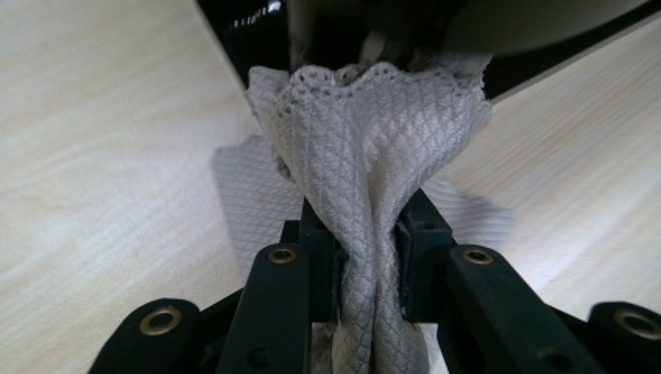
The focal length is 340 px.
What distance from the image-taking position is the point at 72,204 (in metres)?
0.13

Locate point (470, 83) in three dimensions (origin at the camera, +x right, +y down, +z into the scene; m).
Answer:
(0.035, -0.026, 0.085)

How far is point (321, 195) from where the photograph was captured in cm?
8.1

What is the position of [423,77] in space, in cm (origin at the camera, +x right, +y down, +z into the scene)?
(2.3, -2.7, 8.3)

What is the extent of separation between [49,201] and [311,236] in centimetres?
12.0

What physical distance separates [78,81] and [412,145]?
15.2 cm

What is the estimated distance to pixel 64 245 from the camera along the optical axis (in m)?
0.13

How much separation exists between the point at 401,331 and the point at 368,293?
0.041 feet

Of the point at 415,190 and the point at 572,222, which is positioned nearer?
the point at 415,190

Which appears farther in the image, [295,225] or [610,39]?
[610,39]

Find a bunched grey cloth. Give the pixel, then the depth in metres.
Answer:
[367, 179], 0.083 metres

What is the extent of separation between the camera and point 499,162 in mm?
152

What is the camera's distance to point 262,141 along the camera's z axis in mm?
146

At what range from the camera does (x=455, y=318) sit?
70 millimetres

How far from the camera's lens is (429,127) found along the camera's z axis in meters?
0.08

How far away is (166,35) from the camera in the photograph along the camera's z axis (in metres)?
0.16

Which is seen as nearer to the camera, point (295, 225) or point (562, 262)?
point (295, 225)

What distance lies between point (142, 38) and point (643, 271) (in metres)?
0.24
